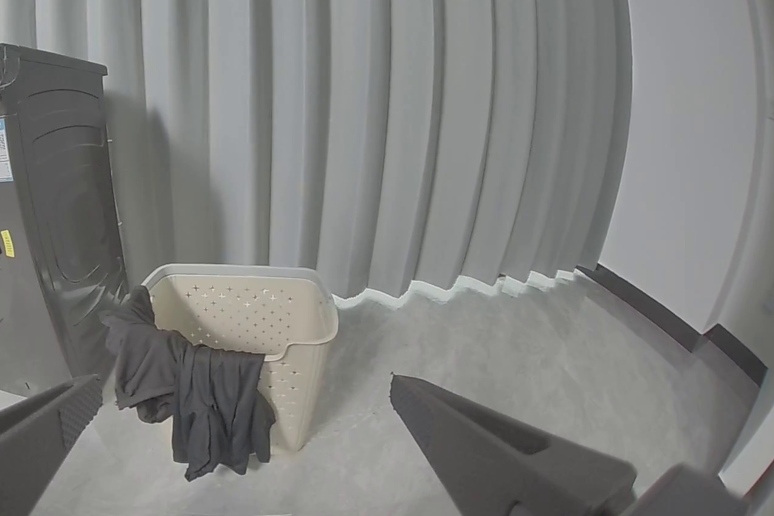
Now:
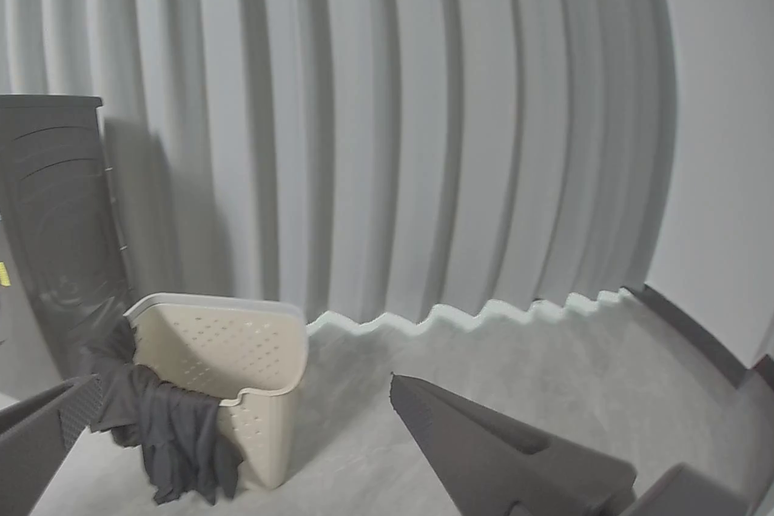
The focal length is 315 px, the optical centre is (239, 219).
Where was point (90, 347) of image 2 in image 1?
[117, 316]
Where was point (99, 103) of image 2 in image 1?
[104, 72]
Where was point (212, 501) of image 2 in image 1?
[241, 471]
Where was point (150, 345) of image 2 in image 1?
[163, 317]
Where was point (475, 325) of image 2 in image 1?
[448, 298]
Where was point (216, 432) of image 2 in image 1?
[256, 391]
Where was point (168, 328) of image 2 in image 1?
[180, 299]
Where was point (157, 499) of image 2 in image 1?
[189, 475]
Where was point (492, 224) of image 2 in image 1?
[464, 206]
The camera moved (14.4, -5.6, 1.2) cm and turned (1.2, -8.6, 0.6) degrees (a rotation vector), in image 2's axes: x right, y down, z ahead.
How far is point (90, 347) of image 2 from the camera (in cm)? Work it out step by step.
In image 1: (117, 316)
Lens distortion: too large to triangulate
Depth ~ 53.0 cm
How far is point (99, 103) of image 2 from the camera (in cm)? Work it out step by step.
In image 1: (104, 72)
Lens distortion: too large to triangulate
Depth ~ 82.9 cm
